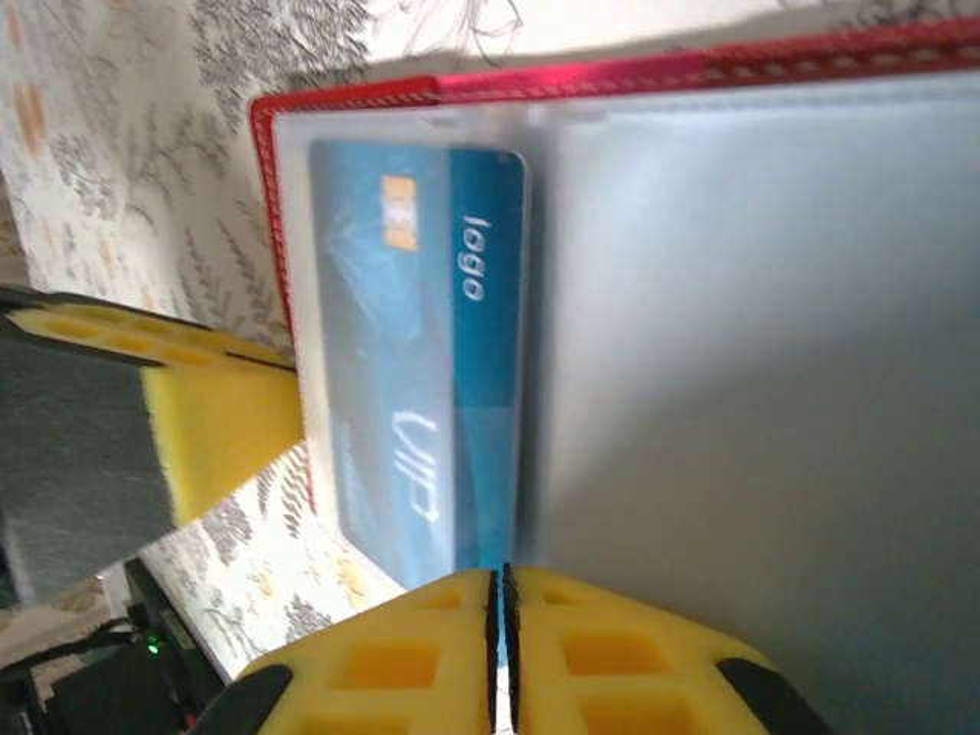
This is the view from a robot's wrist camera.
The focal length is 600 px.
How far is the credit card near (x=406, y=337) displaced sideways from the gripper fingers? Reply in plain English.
That's 15 mm to the left.
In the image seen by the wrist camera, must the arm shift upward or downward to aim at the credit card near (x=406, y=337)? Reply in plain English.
Up, in its own frame.
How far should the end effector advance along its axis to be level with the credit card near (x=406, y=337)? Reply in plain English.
22 mm along the approach axis.
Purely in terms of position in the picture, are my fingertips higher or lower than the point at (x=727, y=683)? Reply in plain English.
The fingertips are higher in the picture.
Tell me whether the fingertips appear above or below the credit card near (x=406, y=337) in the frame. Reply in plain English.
The fingertips appear below the credit card near (x=406, y=337) in the frame.
